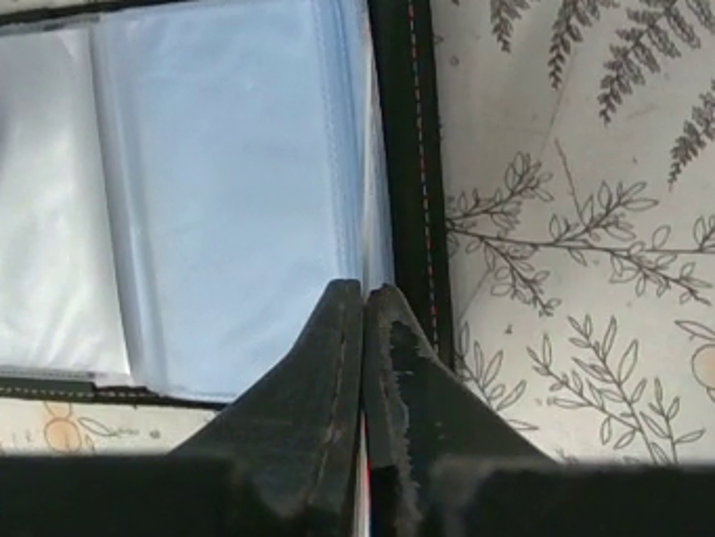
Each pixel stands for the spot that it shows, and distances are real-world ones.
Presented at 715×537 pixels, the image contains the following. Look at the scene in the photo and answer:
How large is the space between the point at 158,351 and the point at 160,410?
23 millimetres

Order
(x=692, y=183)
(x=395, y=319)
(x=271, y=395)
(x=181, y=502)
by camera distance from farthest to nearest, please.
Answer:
(x=692, y=183) > (x=395, y=319) > (x=271, y=395) > (x=181, y=502)

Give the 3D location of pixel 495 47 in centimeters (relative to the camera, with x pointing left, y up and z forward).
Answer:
(-2.9, 4.7, 18.8)

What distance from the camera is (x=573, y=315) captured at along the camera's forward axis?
0.642ft

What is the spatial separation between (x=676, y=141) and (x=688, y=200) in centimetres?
1.2

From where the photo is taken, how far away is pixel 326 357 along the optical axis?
10.9 centimetres

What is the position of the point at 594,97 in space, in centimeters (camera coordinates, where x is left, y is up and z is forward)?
(-4.8, 3.5, 18.3)

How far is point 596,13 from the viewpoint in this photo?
178mm

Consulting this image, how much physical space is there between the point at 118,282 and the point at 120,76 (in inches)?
2.04

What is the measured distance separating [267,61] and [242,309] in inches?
2.30

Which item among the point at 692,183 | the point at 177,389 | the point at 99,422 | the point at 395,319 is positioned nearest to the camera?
the point at 395,319

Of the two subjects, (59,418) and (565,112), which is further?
(59,418)

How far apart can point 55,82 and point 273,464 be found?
0.172 metres

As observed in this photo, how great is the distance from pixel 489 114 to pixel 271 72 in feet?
0.158

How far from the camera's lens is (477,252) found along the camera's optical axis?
0.201 meters

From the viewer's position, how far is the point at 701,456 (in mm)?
192

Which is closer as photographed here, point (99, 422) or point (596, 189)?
point (596, 189)

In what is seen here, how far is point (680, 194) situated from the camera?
18.1 cm

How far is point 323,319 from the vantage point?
12.6cm

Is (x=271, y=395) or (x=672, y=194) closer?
(x=271, y=395)

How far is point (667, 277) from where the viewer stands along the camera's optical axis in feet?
0.610

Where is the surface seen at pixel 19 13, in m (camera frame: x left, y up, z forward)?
(0.087, 0.066, 0.230)

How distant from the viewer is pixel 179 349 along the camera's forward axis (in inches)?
8.90
